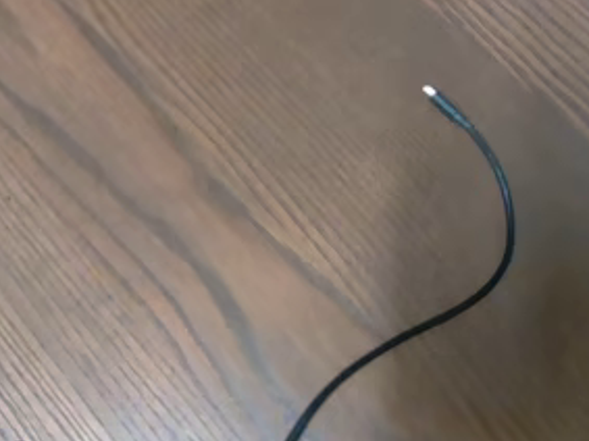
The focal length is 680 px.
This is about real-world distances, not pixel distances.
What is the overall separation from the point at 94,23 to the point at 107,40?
0.054ft

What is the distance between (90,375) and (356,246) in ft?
0.54

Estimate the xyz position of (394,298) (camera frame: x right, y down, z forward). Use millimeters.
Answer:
(57, 45, 383)

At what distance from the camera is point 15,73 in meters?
0.44

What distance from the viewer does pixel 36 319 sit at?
382 mm

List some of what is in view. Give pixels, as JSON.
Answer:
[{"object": "cable", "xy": [510, 238]}]

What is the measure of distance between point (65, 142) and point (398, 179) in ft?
0.68

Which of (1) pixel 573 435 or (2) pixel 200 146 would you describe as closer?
(1) pixel 573 435

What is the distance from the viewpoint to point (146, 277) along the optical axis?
15.33 inches

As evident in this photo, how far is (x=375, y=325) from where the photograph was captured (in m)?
0.38

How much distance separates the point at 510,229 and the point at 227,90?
0.20 m

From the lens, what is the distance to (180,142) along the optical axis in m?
0.42

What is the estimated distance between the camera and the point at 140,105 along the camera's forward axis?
0.43 meters

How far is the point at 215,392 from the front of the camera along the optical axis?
36.6 cm

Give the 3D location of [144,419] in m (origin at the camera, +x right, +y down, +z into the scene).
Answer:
(-0.080, 0.106, 0.361)

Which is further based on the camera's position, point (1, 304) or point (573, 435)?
point (1, 304)

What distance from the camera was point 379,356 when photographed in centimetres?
37.1

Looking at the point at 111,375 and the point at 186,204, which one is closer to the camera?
the point at 111,375
